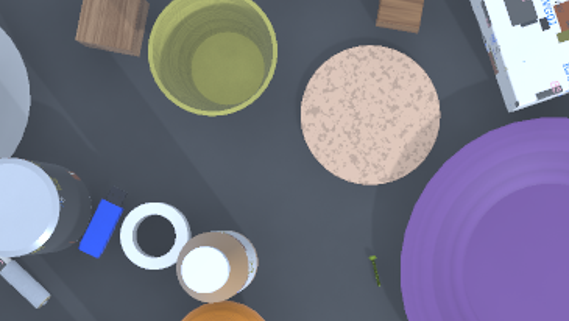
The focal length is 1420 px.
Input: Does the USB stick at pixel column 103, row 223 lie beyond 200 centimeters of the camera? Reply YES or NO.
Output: NO
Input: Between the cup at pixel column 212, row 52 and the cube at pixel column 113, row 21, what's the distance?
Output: Roughly 7.9 centimeters
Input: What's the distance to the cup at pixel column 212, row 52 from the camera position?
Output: Roughly 107.6 centimeters
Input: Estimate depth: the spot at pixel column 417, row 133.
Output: Roughly 106.5 centimeters
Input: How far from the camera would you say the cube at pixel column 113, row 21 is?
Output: Roughly 104.4 centimeters
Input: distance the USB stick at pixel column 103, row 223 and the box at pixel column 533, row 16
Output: Roughly 35.1 centimeters
